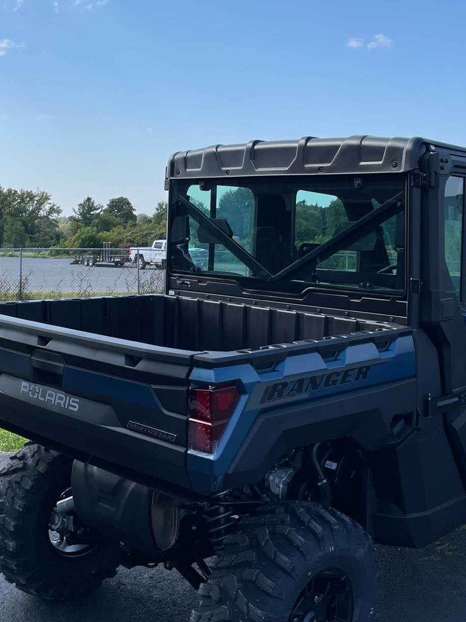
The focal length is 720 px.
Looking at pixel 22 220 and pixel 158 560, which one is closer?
pixel 158 560

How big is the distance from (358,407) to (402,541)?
88cm

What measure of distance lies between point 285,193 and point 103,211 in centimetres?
7588

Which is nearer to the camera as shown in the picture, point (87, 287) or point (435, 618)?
point (435, 618)

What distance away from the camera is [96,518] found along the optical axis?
10.6 feet

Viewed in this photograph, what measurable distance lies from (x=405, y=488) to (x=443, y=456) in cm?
31

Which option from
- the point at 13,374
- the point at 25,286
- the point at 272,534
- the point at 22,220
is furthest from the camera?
the point at 22,220

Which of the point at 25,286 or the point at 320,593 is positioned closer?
the point at 320,593

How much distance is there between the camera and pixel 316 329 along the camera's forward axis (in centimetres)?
371

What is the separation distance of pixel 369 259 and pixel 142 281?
17.1m

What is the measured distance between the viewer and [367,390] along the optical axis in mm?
3000

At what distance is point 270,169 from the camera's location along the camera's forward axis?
398cm

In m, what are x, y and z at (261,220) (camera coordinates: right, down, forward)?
(0.17, -0.52, 4.18)

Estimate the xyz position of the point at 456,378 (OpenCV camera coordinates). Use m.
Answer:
(1.10, 0.33, 3.49)

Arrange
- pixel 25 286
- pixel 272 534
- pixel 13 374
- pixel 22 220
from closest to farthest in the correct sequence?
1. pixel 272 534
2. pixel 13 374
3. pixel 25 286
4. pixel 22 220

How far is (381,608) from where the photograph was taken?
378 centimetres

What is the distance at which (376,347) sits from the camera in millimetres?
3090

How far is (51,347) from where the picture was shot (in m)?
3.04

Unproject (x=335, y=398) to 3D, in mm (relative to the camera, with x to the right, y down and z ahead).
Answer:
(408, 345, 2851)

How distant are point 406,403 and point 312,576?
35.1 inches

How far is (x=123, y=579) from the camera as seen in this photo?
4.22m

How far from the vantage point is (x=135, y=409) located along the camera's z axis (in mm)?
2682

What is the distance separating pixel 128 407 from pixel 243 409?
467 mm
